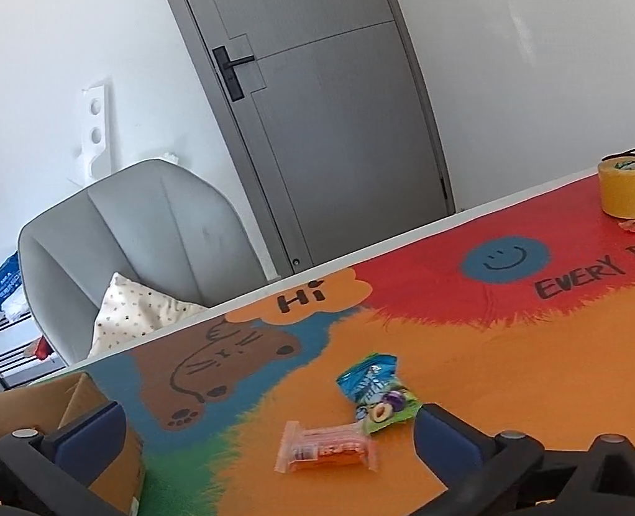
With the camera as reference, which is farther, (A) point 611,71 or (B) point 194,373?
(A) point 611,71

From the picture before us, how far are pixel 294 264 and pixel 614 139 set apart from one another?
1.42 metres

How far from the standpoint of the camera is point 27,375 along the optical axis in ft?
6.33

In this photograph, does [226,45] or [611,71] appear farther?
[226,45]

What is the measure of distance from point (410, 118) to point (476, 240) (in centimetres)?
152.9

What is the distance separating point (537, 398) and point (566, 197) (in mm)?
329

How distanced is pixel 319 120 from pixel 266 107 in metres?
0.22

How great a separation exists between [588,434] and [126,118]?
183.3cm

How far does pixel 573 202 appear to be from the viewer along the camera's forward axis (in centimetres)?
49.2

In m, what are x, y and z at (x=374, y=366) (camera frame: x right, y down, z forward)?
(0.040, 0.073, 0.311)

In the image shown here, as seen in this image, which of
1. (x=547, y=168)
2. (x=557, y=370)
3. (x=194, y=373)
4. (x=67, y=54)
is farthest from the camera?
(x=67, y=54)

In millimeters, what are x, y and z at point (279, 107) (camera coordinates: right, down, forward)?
(-141, -600, 1774)

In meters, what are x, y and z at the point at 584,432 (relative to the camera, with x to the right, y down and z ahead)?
(0.164, 0.099, 0.231)

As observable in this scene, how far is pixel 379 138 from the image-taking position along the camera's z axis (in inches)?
74.67

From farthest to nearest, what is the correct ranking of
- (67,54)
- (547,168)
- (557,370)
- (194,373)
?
(67,54) > (547,168) > (194,373) > (557,370)

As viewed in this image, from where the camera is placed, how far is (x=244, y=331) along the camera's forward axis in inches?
18.27

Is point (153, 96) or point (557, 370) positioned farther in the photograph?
point (153, 96)

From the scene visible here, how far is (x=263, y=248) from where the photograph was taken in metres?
1.96

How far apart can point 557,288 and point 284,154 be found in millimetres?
1580

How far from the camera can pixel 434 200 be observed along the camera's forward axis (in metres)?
2.04

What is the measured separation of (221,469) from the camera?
299 millimetres

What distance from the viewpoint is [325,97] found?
179.5 centimetres

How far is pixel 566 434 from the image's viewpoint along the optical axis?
9.29 inches
